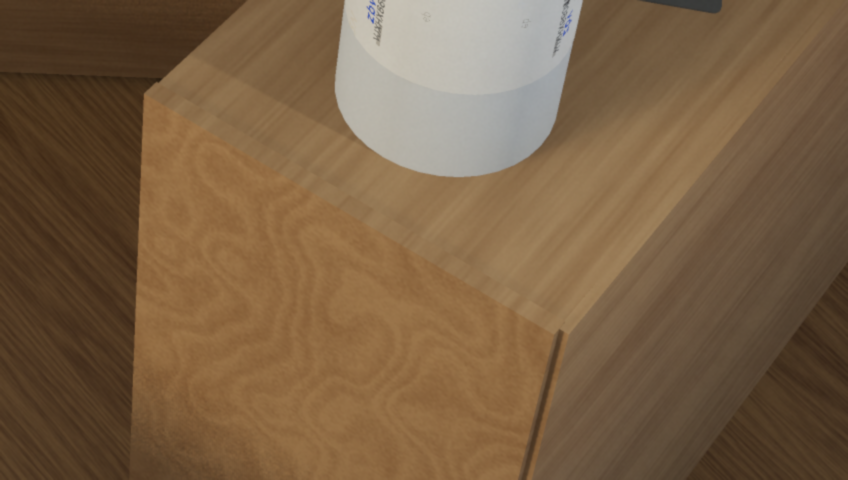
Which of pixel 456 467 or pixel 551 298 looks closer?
pixel 551 298

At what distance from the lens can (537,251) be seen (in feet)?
2.659

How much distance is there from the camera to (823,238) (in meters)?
1.134

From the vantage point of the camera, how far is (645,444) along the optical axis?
100.7 cm

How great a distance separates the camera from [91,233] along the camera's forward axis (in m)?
1.196

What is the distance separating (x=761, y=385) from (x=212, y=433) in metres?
0.334

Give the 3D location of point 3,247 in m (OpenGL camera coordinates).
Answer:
(-0.198, -0.004, -1.184)

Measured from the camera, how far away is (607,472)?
3.172 ft

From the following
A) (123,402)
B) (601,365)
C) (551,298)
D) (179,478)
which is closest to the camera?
(551,298)

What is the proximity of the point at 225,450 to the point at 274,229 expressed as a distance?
0.140 meters

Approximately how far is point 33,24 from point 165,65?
70mm

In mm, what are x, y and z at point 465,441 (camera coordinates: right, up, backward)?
(14, -69, -855)

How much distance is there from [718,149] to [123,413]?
15.11 inches

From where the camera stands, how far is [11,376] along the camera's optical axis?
44.79 inches

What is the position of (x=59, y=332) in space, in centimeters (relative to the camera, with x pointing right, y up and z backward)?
(-16.8, -4.3, -115.6)

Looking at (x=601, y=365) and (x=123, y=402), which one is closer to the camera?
(x=601, y=365)

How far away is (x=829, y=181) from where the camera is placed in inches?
42.13

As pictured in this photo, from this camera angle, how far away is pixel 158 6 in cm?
122.1

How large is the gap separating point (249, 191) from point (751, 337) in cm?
33.8

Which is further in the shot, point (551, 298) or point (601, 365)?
point (601, 365)

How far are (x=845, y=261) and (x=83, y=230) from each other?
0.370 metres

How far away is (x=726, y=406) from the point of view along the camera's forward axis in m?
1.138

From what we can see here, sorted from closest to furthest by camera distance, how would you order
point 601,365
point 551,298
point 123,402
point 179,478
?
point 551,298 → point 601,365 → point 179,478 → point 123,402
